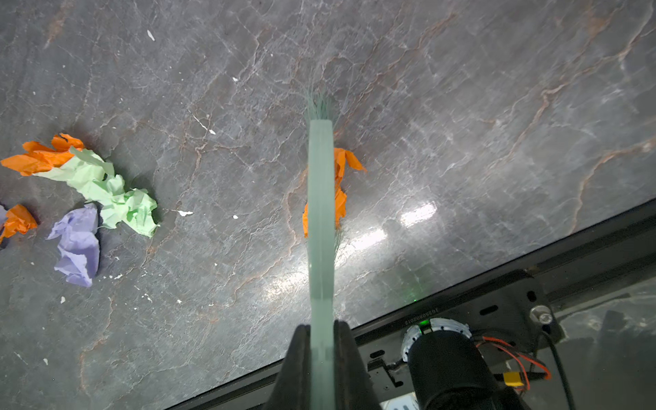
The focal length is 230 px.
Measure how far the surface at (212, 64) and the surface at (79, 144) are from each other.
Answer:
The surface at (212, 64) and the surface at (79, 144) sit about 158 mm from each other.
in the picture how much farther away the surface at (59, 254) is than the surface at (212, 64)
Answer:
The depth of the surface at (59, 254) minus the depth of the surface at (212, 64) comes out to 78 mm.
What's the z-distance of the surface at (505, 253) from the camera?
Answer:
The surface at (505, 253) has a depth from the camera of 201 mm.
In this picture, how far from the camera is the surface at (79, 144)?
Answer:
The camera sees the surface at (79, 144) at a depth of 226 mm.
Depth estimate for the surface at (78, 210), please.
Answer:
Looking through the camera, the surface at (78, 210) is about 243 mm away.
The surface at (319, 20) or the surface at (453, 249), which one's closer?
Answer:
Checking the surface at (453, 249) against the surface at (319, 20), the one with less depth is the surface at (319, 20).
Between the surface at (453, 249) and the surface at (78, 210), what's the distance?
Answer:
From the surface at (453, 249) to the surface at (78, 210) it is 380 mm.
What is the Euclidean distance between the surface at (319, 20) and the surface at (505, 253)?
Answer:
Taking depth into account, the surface at (319, 20) and the surface at (505, 253) are 240 mm apart.
